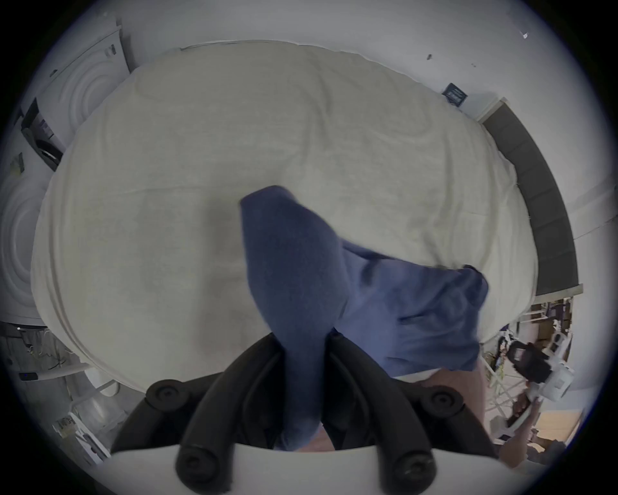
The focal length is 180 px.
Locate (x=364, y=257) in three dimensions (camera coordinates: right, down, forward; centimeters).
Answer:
(7.3, 1.2, 23.3)

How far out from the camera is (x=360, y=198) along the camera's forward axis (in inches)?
10.01

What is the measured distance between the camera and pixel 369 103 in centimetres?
33.3

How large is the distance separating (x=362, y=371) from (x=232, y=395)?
4.8 centimetres

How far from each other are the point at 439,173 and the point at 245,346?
19.05 inches

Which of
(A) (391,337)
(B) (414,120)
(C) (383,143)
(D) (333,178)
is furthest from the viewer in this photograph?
(B) (414,120)

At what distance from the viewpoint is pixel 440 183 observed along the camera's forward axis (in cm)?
31.4

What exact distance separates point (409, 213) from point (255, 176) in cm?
24.5

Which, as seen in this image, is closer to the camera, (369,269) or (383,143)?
(369,269)

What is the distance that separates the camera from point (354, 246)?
0.768ft

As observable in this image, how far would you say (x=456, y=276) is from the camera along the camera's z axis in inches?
9.66

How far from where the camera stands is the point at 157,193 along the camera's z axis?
193 mm

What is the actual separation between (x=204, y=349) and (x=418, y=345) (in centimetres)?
29.5

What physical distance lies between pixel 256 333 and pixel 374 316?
14.5 cm

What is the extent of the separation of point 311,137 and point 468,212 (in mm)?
394

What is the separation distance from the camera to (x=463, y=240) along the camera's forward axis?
0.977ft

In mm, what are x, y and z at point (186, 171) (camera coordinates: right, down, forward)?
(-177, -110, 210)

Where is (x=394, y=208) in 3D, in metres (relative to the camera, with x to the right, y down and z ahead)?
(0.135, -0.062, 0.265)

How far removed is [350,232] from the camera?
0.239 m

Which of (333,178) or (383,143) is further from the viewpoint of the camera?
(383,143)

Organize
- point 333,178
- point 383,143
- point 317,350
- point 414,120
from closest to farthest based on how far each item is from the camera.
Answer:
point 317,350 → point 333,178 → point 383,143 → point 414,120

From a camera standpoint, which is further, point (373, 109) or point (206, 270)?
point (373, 109)

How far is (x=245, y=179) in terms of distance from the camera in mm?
225
